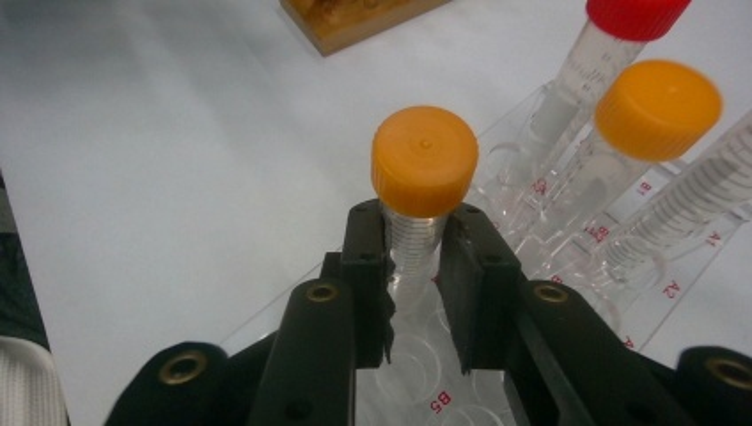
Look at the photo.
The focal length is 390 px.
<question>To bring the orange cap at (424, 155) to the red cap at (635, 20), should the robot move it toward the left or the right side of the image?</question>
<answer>right</answer>
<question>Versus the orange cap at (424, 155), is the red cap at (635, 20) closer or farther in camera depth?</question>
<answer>farther</answer>
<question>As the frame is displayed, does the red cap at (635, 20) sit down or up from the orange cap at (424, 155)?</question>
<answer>up</answer>
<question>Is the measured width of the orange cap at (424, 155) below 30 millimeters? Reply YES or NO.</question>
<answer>YES</answer>
